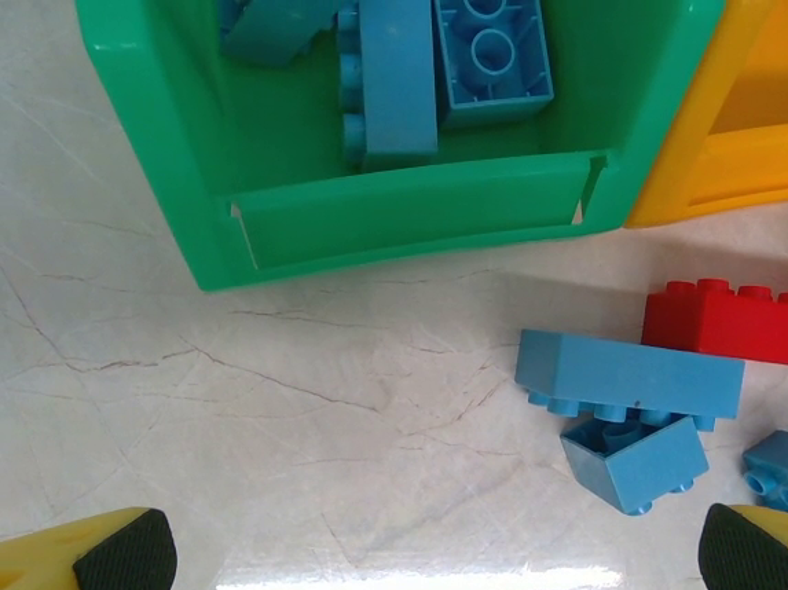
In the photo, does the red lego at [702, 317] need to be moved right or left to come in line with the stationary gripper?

left

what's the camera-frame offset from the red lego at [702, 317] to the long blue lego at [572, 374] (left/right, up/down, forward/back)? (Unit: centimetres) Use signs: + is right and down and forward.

[-4, 2, -1]

